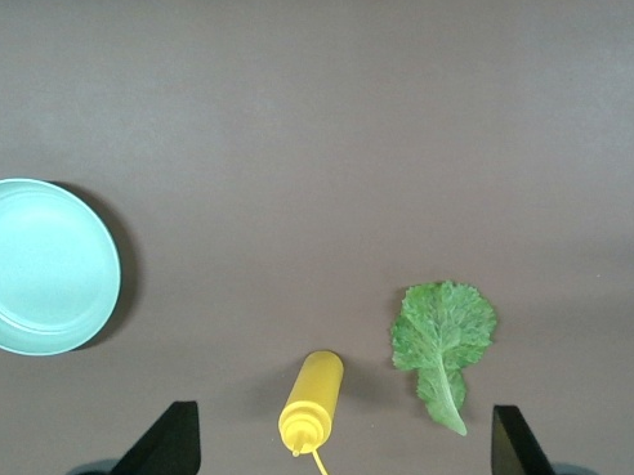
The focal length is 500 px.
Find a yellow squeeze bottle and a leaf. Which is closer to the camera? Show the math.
Yellow squeeze bottle: at (307, 416), depth ≈ 43.3 cm
Leaf: at (445, 326), depth ≈ 55.1 cm
Depths: 43.3 < 55.1
Closer to the camera: yellow squeeze bottle
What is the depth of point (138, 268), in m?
0.566
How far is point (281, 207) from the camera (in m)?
0.553
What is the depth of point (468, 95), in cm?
53.4
